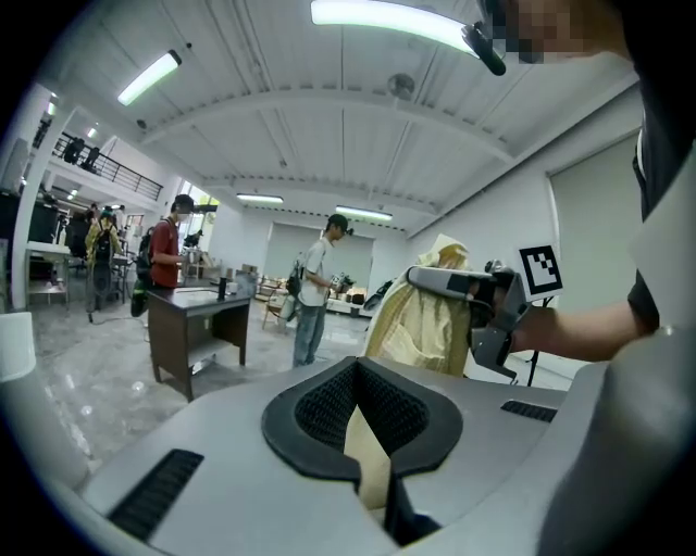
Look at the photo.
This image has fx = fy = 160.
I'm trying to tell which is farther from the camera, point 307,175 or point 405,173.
I'd go with point 307,175.
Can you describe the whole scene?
A gripper with black textured jaws is in the foreground, and a person at the right uses another gripping device, with a black-and-white square marker on it, near a yellow patterned cloth. Behind them, several people wearing backpacks or headgear stand around a bright room with a shiny grey floor and a dark brown table. Long lights hang from the white ceiling, and a railed upper level is visible at the left.
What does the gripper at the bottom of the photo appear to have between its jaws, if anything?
A piece of pale yellowish material, seemingly fabric, shows between its black jaws.
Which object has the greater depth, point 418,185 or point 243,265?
Point 243,265 is further.
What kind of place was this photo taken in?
A large indoor workshop or lab
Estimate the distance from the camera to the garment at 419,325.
Its depth is about 20 cm.
